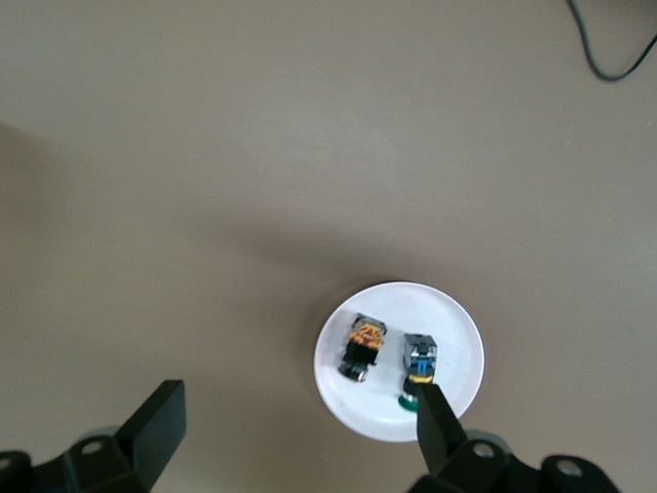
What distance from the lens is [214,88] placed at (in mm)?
417

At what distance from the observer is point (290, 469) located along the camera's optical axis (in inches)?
18.75

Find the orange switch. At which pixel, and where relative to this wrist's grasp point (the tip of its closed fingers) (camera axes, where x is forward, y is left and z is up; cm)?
(362, 346), offset (25.4, -4.4, -4.4)

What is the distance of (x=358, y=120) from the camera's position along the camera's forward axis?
418 mm

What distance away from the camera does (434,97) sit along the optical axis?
414 mm

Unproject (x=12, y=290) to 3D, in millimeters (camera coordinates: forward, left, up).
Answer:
(452, 365, -48)

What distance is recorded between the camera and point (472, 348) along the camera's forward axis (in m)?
0.440

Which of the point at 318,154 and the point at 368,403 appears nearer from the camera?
the point at 318,154

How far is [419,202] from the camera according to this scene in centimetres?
42.9

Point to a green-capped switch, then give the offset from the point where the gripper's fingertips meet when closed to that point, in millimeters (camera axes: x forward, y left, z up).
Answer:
(417,365), offset (256, -102, -64)

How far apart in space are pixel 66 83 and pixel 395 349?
0.460m

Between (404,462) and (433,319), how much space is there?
18.1cm

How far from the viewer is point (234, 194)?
1.418 feet

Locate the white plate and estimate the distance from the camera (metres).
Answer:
[452, 318], 0.440 metres

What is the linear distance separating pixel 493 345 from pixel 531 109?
0.260m

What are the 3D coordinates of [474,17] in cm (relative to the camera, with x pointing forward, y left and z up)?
(40.2, -14.7, 23.5)

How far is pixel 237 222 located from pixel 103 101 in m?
0.192

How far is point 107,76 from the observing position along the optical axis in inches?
16.43

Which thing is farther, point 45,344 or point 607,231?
point 45,344
